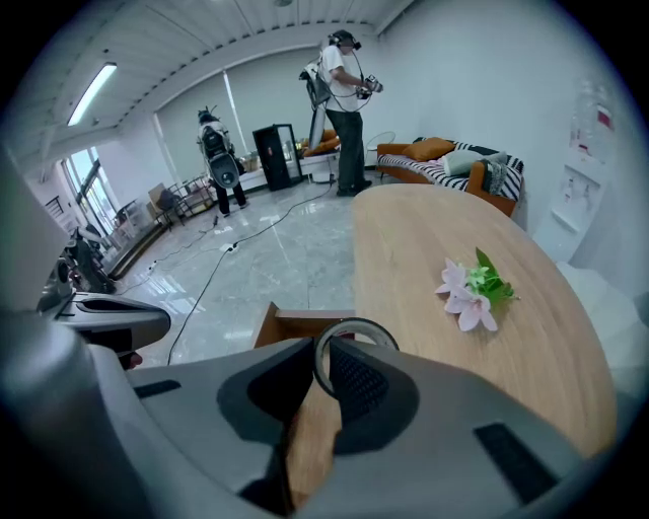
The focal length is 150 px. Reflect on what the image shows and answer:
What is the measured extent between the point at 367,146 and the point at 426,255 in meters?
2.911

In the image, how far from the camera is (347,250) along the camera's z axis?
0.957m

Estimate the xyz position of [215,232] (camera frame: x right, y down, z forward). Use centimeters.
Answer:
(-128.4, -37.1, 157.3)

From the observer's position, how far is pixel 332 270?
2.799 feet

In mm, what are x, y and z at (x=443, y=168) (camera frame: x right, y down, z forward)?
(1010, -807, 978)

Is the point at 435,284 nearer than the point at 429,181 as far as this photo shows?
Yes

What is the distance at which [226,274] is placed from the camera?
974 millimetres

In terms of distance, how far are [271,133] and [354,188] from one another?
5.108 feet

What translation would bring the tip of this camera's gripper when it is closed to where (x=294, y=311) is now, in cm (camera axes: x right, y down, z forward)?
(-4.4, 2.9, 14.7)

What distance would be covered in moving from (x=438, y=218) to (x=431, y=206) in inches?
2.91

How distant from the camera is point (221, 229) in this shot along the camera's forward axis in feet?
5.263

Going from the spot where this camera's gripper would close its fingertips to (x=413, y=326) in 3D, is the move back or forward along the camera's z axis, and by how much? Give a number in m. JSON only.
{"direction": "forward", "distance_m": 0.046}

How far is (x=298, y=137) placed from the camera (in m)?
2.261

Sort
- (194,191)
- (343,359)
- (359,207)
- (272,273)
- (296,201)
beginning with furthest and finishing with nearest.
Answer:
(194,191), (296,201), (272,273), (359,207), (343,359)

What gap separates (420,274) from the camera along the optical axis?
0.204 meters

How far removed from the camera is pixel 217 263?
1097mm

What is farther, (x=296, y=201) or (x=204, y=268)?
(x=296, y=201)

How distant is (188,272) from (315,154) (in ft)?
6.808

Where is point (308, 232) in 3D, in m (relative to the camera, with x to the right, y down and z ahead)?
(-0.122, -0.248, 1.191)

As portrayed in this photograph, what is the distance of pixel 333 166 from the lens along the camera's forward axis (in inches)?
85.79

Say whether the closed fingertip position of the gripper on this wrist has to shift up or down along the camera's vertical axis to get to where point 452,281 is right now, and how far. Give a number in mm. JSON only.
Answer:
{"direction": "up", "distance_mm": 31}

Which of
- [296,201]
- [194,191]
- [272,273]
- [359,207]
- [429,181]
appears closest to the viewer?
[359,207]

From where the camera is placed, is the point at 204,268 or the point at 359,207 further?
the point at 204,268

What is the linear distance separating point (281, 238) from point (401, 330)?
1156 mm

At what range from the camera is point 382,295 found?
0.625ft

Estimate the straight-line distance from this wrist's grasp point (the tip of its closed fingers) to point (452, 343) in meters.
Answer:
0.152

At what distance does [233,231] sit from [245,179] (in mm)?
1677
